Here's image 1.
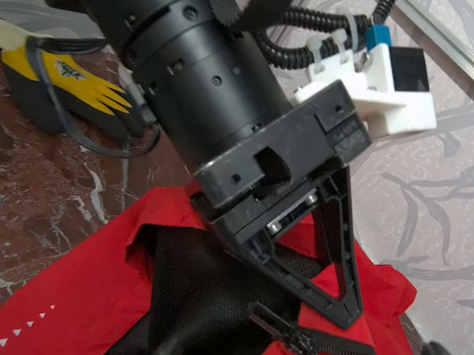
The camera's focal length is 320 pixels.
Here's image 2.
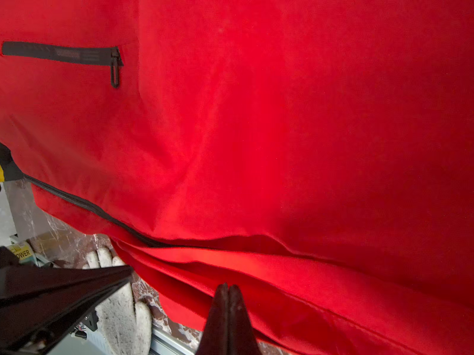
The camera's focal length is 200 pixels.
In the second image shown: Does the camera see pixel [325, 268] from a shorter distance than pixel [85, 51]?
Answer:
yes
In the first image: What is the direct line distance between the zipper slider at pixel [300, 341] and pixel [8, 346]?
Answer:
10 inches
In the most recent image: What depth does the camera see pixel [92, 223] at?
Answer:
8 inches
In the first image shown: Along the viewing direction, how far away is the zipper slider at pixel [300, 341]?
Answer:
6 inches
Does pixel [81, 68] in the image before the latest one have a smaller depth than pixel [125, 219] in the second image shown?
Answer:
no
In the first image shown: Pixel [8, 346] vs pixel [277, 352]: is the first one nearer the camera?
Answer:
no
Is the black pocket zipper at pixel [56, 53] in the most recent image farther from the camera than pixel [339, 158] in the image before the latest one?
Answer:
yes
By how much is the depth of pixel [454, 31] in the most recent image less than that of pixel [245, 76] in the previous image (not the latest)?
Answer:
2 inches
